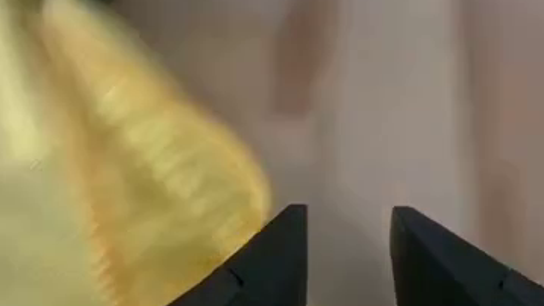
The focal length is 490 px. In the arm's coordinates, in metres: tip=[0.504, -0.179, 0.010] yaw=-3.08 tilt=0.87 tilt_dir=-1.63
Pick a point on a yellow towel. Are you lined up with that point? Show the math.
Yellow towel: at (44, 194)
Spot straight below the gripper: (344, 253)
Gap right in the picture ≈ -0.076 m
Gap up in the picture ≈ 0.013 m
Picture right, in the arm's axes = (cos(yaw), sin(yaw)) = (cos(-3.08), sin(-3.08)) = (-0.998, -0.062)
Picture up, in the arm's axes = (-sin(yaw), cos(yaw)) = (0.062, -0.998)
Move = gap right · picture right + gap up · picture up = -0.076 · (-0.998, -0.062) + 0.013 · (0.062, -0.998) = (0.077, -0.008) m
New position = tip + move = (0.504, -0.179) + (0.077, -0.008) = (0.581, -0.187) m
Distance to move = √(0.077² + (-0.008)²) = 0.077 m
Lined up (within 0.02 m)? 0.077 ≥ 0.02, so no
